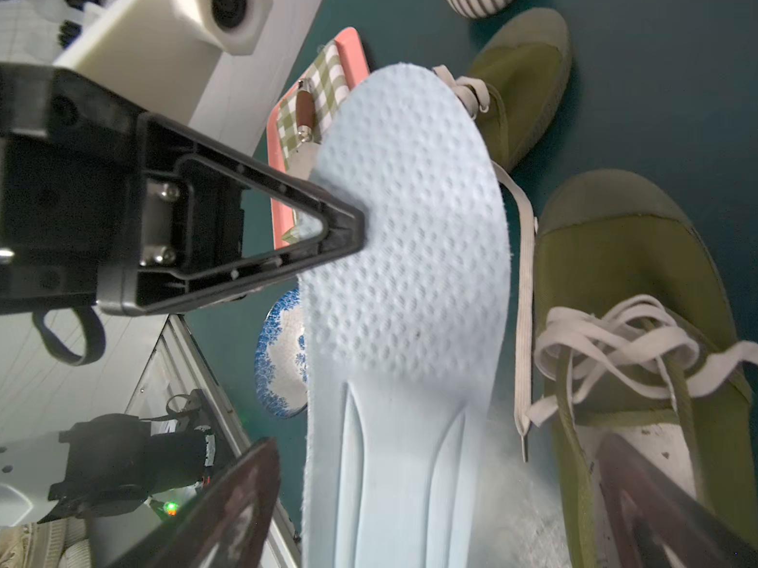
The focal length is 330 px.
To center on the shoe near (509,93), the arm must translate right.
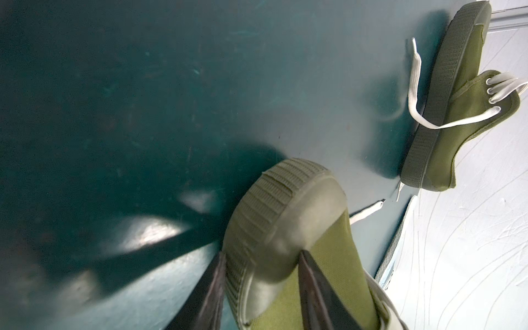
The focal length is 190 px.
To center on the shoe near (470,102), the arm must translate right.
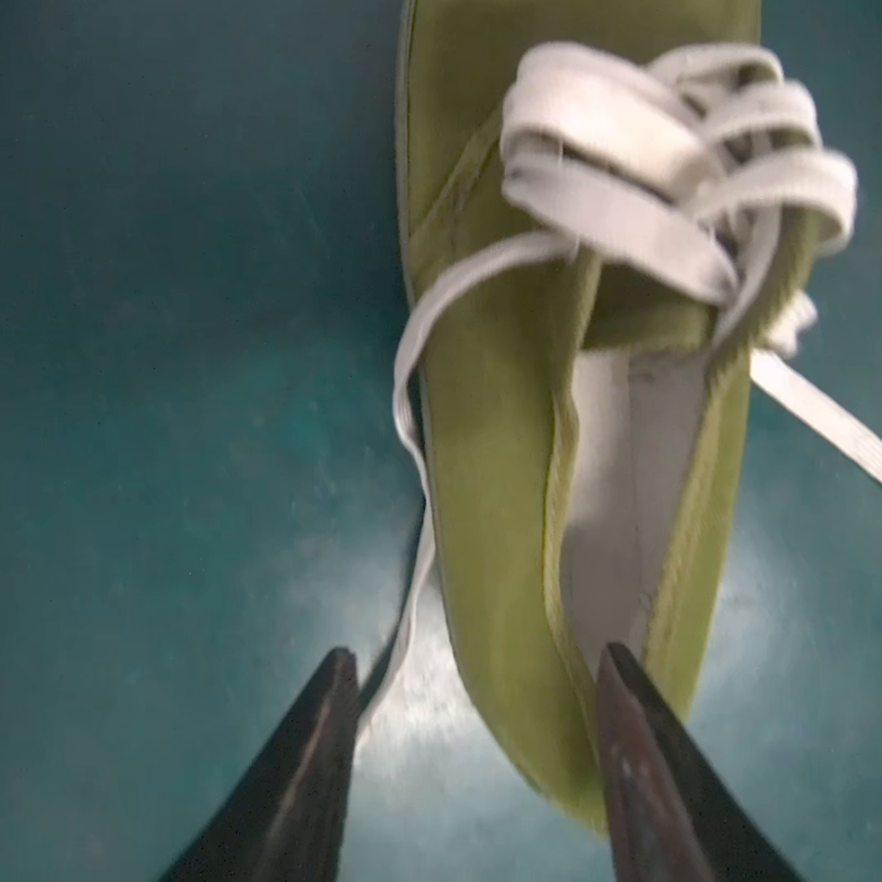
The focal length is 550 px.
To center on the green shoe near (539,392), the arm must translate right.
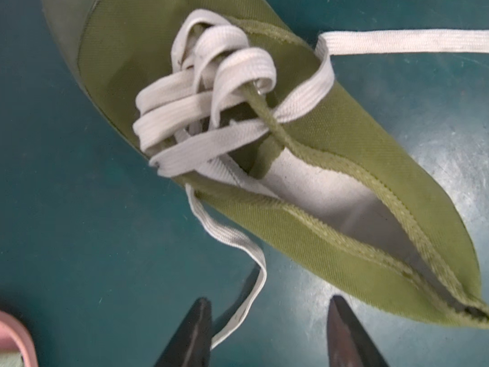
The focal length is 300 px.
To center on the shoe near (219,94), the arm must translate left.
